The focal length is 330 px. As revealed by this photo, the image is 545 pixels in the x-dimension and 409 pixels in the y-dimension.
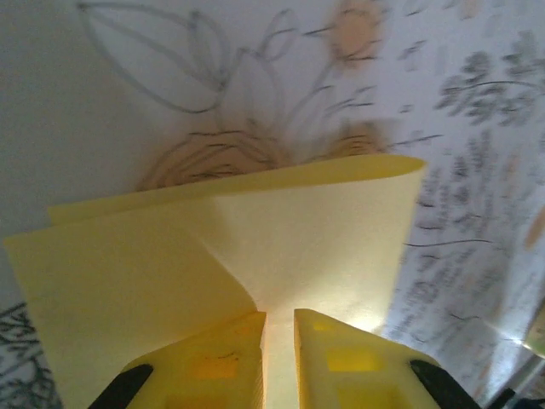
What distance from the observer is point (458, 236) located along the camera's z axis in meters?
0.160

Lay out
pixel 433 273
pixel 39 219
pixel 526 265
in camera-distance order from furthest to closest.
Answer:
pixel 526 265 > pixel 433 273 > pixel 39 219

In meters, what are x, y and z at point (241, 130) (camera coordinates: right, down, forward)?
(-0.007, -0.016, 0.071)

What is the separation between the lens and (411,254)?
0.137 meters

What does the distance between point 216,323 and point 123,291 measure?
0.026 metres

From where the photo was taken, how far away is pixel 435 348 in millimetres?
203

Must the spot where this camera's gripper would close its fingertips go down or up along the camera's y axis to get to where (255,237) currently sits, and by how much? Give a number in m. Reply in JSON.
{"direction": "up", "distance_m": 0.027}

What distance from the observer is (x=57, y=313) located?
61mm

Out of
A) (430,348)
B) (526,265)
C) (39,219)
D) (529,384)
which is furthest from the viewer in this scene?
(529,384)

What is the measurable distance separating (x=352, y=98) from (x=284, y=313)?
0.062m

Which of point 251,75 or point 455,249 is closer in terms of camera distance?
point 251,75

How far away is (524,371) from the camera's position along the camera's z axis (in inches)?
19.14

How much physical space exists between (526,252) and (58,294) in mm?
296

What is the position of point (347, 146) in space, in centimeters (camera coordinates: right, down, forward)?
(2.0, -1.6, 9.1)

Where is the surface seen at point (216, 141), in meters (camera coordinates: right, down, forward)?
(-0.012, -0.013, 0.068)

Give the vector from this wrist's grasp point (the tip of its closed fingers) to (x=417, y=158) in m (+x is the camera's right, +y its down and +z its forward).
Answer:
(0.047, -0.050, 0.020)

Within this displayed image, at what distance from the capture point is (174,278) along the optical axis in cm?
7.0

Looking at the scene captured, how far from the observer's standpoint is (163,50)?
0.056 metres

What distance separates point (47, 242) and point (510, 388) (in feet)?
1.967

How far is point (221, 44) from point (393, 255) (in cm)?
8.6

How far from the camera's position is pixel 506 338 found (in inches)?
12.61

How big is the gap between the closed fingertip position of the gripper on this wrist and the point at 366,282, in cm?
3.2

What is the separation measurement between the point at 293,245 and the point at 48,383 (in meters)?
0.059

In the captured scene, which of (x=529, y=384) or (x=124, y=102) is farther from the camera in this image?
(x=529, y=384)

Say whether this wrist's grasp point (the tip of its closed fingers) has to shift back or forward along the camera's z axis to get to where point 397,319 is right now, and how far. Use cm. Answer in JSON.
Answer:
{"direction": "forward", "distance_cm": 6.0}

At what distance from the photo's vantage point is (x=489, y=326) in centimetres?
26.3

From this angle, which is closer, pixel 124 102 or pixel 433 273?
pixel 124 102
